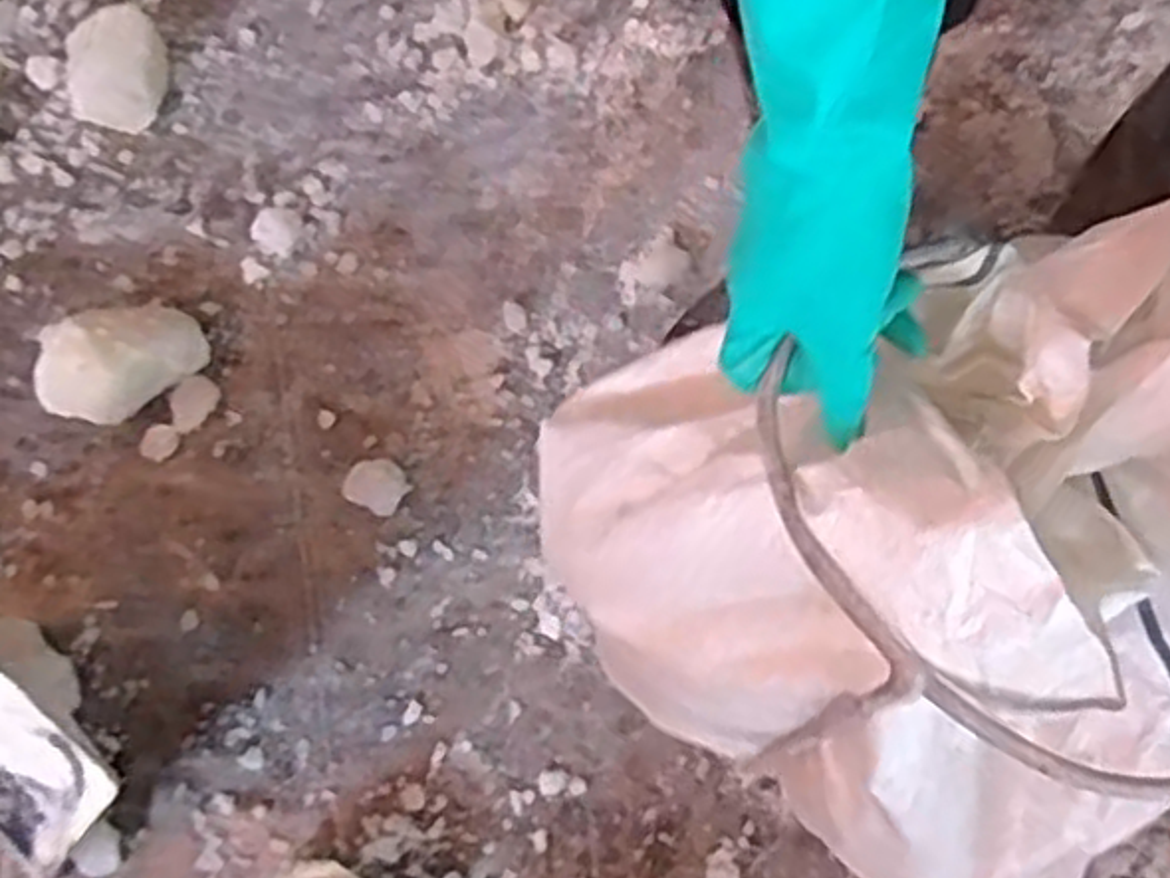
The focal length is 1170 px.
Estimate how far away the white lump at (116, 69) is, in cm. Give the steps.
Opposite edges: (119, 3), (119, 133)
Actual size: about 11.5 cm
Apparent size = 133 - 3 = 130 px
Distance from the camera = focal length * actual size / apparent size = 1170 * 11.5 / 130 = 103.5 cm
